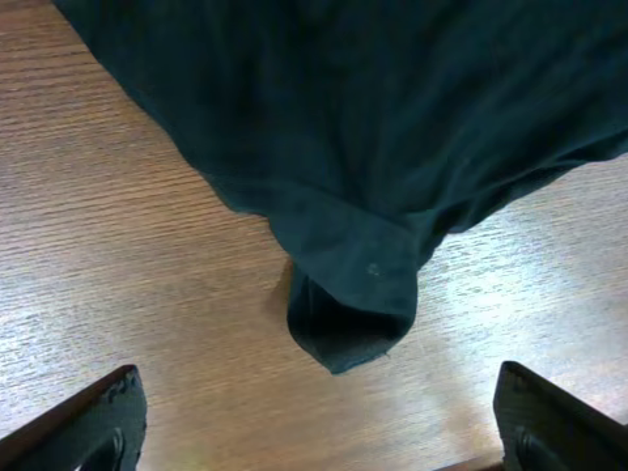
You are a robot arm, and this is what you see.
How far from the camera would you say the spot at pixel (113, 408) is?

The distance from the camera to the spot at pixel (113, 408) is 3.2 in.

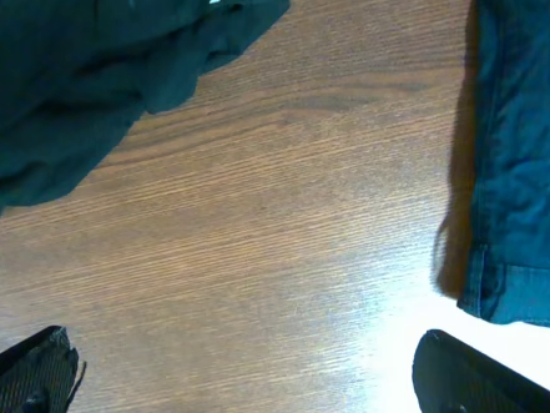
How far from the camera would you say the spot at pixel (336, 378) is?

The distance from the camera to the spot at pixel (336, 378) is 11.9 in.

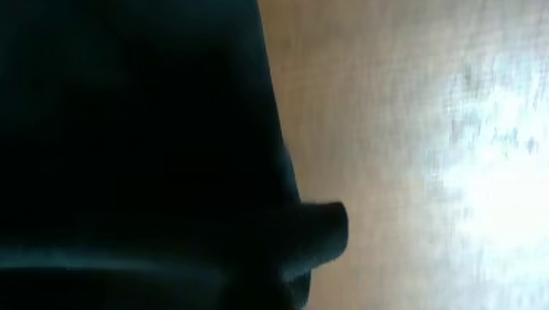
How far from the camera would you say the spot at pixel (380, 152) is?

The distance from the camera to the spot at pixel (380, 152) is 5.7 in.

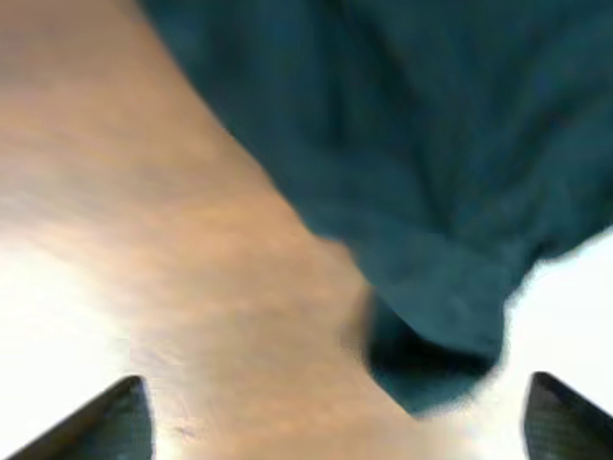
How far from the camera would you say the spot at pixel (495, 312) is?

The distance from the camera to the spot at pixel (495, 312) is 8.8 in.

